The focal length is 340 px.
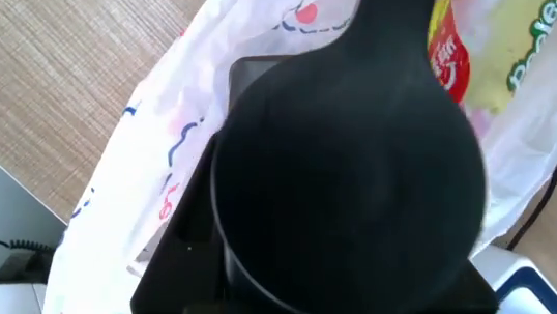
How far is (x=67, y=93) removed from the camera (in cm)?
21.3

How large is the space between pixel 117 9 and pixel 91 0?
1.7cm

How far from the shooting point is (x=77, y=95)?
0.214 m

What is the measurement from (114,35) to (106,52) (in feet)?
0.042

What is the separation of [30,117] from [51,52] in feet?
0.146

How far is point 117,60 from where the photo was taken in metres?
0.221

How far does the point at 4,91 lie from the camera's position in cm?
20.2

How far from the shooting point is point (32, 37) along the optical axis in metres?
0.206

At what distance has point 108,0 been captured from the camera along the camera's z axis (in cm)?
21.8

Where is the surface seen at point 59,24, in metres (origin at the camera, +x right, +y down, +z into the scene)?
(-0.143, -0.087, 0.210)

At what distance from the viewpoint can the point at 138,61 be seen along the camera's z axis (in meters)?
0.225

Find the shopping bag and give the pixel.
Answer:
(166, 147)

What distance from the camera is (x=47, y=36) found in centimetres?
20.8

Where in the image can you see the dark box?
[176, 279]

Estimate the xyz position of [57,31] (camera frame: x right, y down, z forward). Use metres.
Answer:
(-0.144, -0.082, 0.210)
